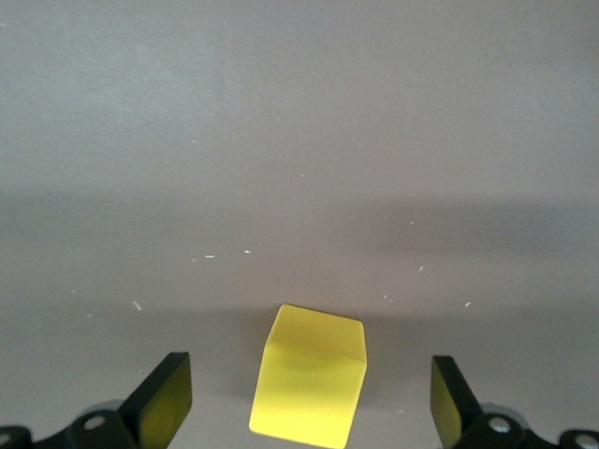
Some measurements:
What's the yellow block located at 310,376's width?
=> 49 millimeters
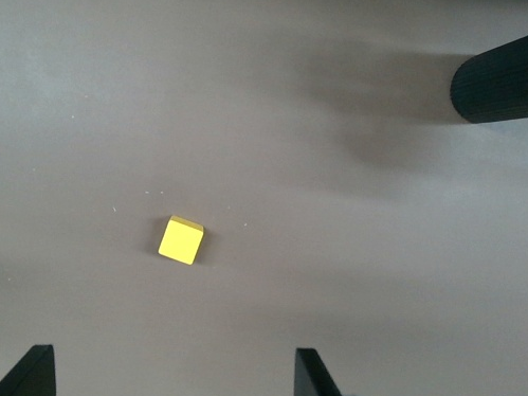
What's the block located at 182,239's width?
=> 50 millimeters
